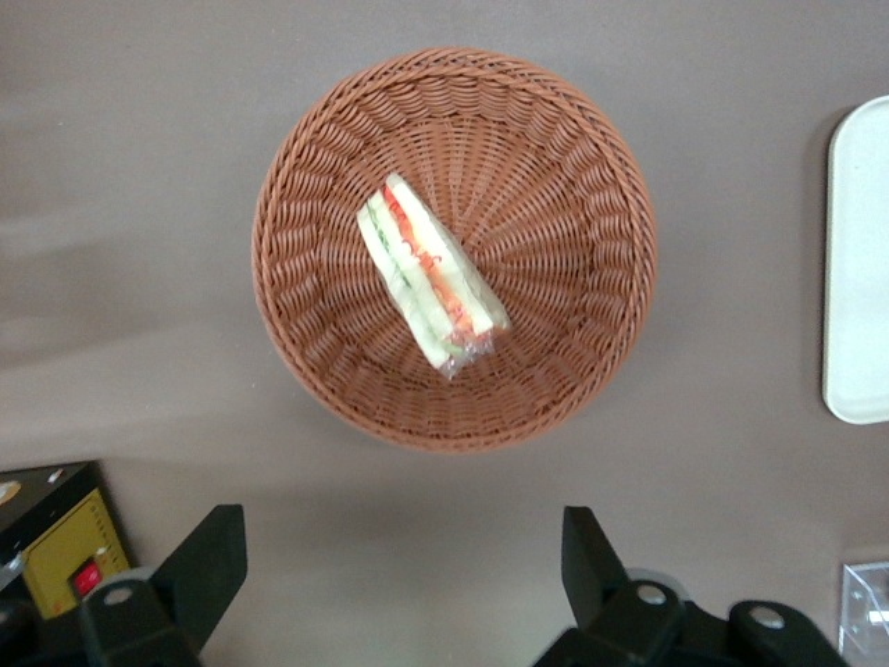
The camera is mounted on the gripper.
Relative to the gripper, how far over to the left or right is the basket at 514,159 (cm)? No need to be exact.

6 cm to the right

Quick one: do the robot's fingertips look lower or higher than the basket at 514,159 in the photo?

lower

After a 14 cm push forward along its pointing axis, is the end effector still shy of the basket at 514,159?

yep

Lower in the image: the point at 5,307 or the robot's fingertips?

the robot's fingertips

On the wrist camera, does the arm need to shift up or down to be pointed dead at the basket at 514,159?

up

